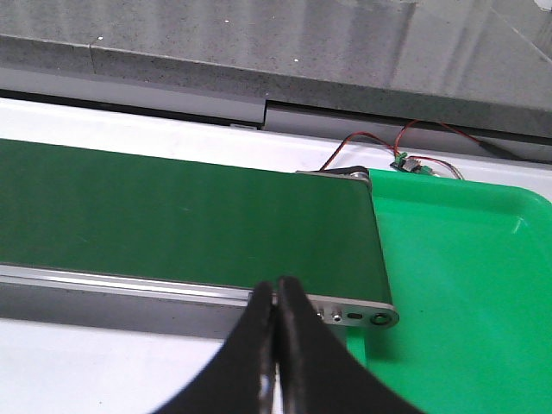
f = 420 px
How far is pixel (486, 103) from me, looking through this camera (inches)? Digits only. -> 20.9
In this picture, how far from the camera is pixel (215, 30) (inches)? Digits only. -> 23.8
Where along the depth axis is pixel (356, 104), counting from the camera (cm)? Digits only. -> 54.1
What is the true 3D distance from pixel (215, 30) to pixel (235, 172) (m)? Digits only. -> 0.291
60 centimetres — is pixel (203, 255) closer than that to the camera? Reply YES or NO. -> YES
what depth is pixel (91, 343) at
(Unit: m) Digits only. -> 0.342
